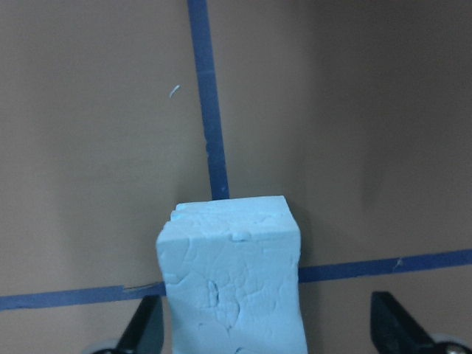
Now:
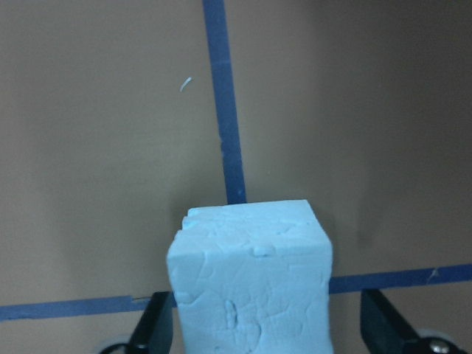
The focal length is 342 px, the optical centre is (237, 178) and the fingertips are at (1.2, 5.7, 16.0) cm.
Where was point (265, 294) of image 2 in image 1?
[243, 275]
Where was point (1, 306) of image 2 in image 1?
[1, 296]
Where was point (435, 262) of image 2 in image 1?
[400, 253]
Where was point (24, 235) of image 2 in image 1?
[24, 229]
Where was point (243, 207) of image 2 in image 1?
[225, 202]
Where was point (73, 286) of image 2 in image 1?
[69, 277]
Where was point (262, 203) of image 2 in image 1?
[244, 198]
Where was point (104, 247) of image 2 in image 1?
[98, 240]
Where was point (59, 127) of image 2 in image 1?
[58, 128]
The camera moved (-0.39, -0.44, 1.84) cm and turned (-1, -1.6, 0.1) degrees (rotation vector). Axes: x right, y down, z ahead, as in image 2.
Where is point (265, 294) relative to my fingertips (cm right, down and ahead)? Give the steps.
In image 1: (243, 275)
Lens distortion: small
With the camera's turn undone = (243, 275) rotated by (1, 1.6, -0.1) degrees = (253, 269)
Shift in y = 269 - 294 = -25 px
Pixels from centre = 269 - 178 = 91 px
Depth = (focal length × move down - pixels from centre × move ahead) / shift = (342 × (-0.44) - 91 × 1.84) / (-25) = (-150.48 - 167.44) / (-25) = -317.92 / (-25) = 12.7 cm
Right of the camera = (x - centre x) × depth / focal length = (265 - 237) × 12.7 / 342 = 1.0 cm
Down from the camera = (y - centre y) × depth / focal length = (294 - 178) × 12.7 / 342 = 4.3 cm
Offset = (right, down, depth) - fingertips = (1.0, 4.3, 12.7) - (1.2, 5.7, 16.0) = (-0.2, -1.4, -3.3) cm
Between the fingers? no
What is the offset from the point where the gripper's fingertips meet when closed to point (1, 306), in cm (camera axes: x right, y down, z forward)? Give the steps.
In image 1: (1, 296)
Lens distortion: small
With the camera's turn undone = (1, 296) rotated by (1, 1.6, -0.1) degrees = (16, 288)
Shift in y = 288 - 306 = -18 px
Pixels from centre = 288 - 178 = 110 px
Depth = (focal length × move down - pixels from centre × move ahead) / shift = (342 × (-0.44) - 110 × 1.84) / (-18) = (-150.48 - 202.4) / (-18) = -352.88 / (-18) = 19.6 cm
Right of the camera = (x - centre x) × depth / focal length = (1 - 237) × 19.6 / 342 = -13.5 cm
Down from the camera = (y - centre y) × depth / focal length = (306 - 178) × 19.6 / 342 = 7.3 cm
Offset = (right, down, depth) - fingertips = (-13.5, 7.3, 19.6) - (1.2, 5.7, 16.0) = (-14.7, 1.6, 3.6) cm
Between the fingers? no
